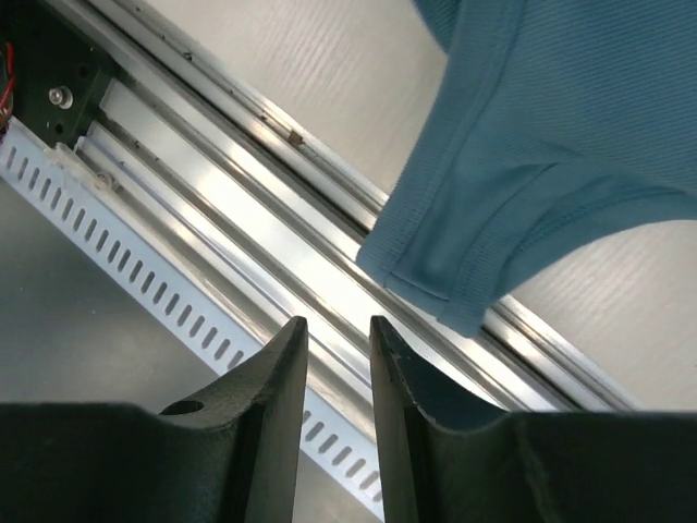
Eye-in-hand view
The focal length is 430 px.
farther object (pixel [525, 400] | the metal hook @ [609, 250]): Not found
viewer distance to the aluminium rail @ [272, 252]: 24.7 cm
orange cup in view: NO
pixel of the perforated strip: [130, 262]
